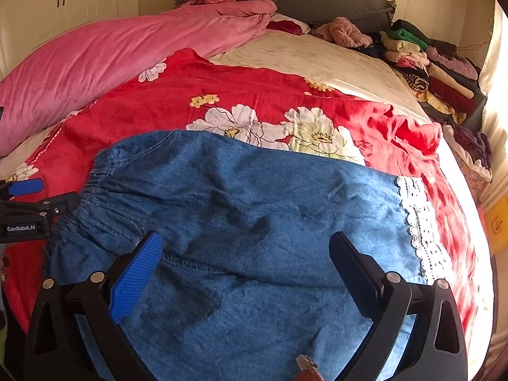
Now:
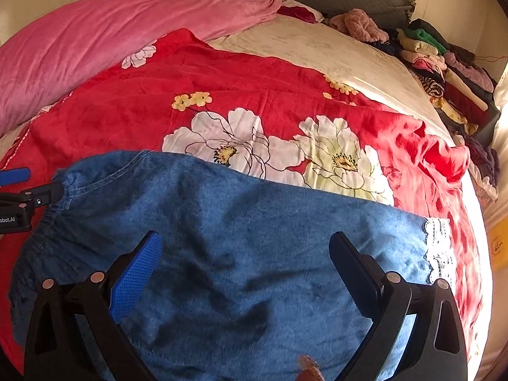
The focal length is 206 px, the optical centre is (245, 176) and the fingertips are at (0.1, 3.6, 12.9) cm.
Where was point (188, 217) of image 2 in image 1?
[210, 167]
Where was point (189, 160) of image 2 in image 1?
[208, 134]
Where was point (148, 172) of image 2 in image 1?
[180, 142]
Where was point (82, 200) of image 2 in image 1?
[125, 167]
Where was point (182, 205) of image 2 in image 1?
[205, 159]
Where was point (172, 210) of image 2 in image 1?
[198, 163]
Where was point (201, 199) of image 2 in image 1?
[218, 155]
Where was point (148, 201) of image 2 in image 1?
[181, 159]
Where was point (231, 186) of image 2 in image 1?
[237, 150]
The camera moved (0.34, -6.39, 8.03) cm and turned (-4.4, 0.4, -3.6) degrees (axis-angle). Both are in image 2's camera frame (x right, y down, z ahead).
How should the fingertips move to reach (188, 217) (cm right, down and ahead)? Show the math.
Same point in image 1: (210, 167)
Lens distortion: small
Without the rotation = (210, 167) rotated by (4.4, -0.4, 3.6) degrees = (209, 149)
Disparity in y = 149 - 217 = -68 px
Pixels from centre = 149 - 176 = -27 px
Depth = (focal length * move down - pixels from centre * move ahead) / disparity = (206 * (-6.39) - (-27) * 8.03) / (-68) = (-1316.34 - (-216.81)) / (-68) = -1099.53 / (-68) = 16.2 cm
Right of the camera: about -4.7 cm
Down from the camera: about 3.4 cm
From the fingertips = (right, down, depth) - fingertips = (-4.7, 3.4, 16.2) - (0.1, 3.6, 12.9) = (-4.8, -0.2, 3.3) cm
Between the fingers? no
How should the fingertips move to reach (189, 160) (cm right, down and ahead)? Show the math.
Same point in image 1: (208, 134)
Lens distortion: small
Without the rotation = (208, 134) rotated by (4.4, -0.4, 3.6) degrees = (209, 115)
Disparity in y = 115 - 160 = -45 px
Pixels from centre = 115 - 176 = -61 px
Depth = (focal length * move down - pixels from centre * move ahead) / disparity = (206 * (-6.39) - (-61) * 8.03) / (-45) = (-1316.34 - (-489.83)) / (-45) = -826.51 / (-45) = 18.4 cm
Right of the camera: about -5.2 cm
Down from the camera: about -1.5 cm
From the fingertips = (right, down, depth) - fingertips = (-5.2, -1.5, 18.4) - (0.1, 3.6, 12.9) = (-5.3, -5.1, 5.5) cm
Between the fingers? no
